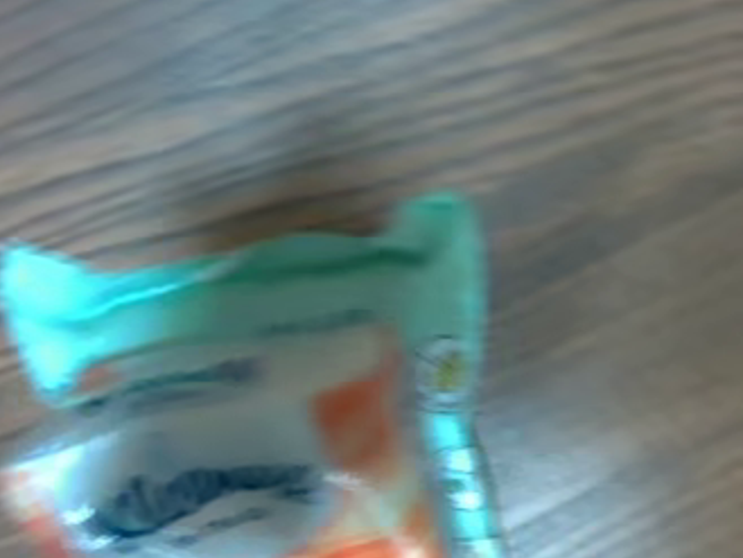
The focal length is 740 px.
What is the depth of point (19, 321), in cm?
12.1
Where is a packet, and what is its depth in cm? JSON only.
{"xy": [249, 459], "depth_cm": 9.7}
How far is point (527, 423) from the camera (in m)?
0.25
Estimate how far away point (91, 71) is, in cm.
19.8
